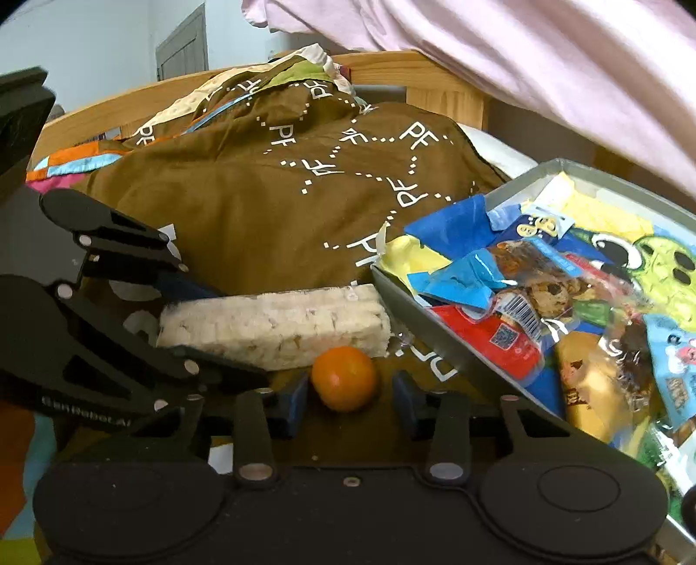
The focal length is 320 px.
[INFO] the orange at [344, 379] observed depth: 14.7 centimetres
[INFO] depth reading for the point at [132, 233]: 14.6 centimetres
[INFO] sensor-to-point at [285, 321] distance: 16.5 centimetres
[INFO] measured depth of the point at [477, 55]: 26.3 centimetres
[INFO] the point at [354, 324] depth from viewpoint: 17.1 centimetres
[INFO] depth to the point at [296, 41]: 47.9 centimetres
